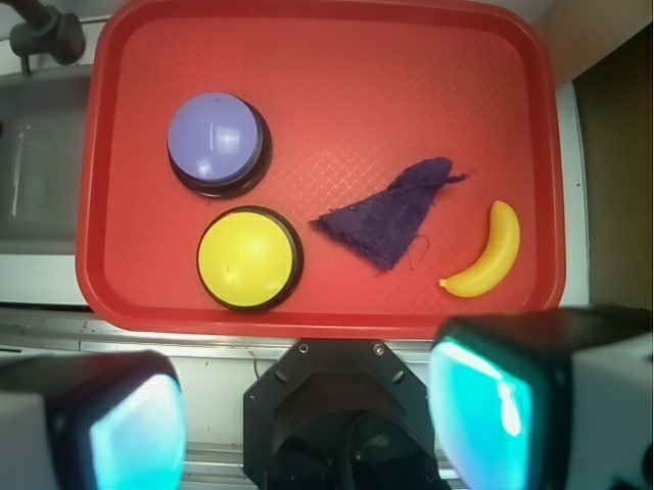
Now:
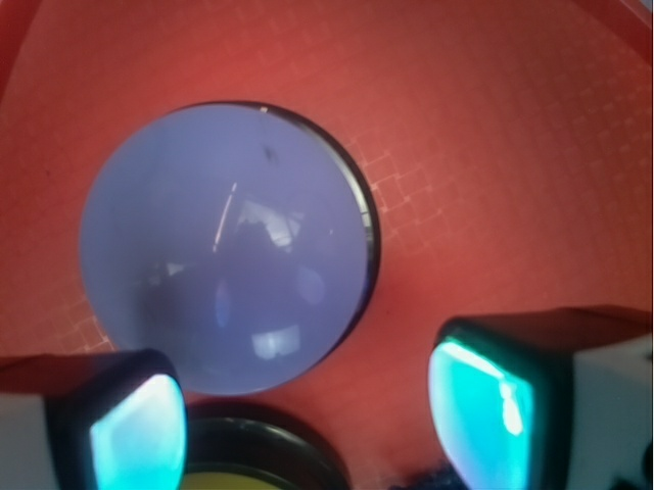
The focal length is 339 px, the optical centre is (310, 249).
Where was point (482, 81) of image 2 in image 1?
[290, 65]
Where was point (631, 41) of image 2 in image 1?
[350, 24]
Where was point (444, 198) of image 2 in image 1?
[290, 110]
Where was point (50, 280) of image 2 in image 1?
[152, 188]
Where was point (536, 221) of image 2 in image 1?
[329, 106]
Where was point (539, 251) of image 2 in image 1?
[335, 116]
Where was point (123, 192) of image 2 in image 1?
[179, 126]
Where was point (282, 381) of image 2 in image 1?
[242, 166]
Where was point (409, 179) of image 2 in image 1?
[275, 107]
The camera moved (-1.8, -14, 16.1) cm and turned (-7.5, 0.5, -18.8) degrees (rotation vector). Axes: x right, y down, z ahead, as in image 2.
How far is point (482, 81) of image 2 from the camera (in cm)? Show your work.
Match in image 1: (290, 65)
Lens distortion: too large to triangulate
Depth by eye ≈ 10.8 cm
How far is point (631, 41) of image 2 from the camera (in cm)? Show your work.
Match in image 1: (350, 24)
Lens distortion: too large to triangulate
Depth by eye ≈ 10.8 cm
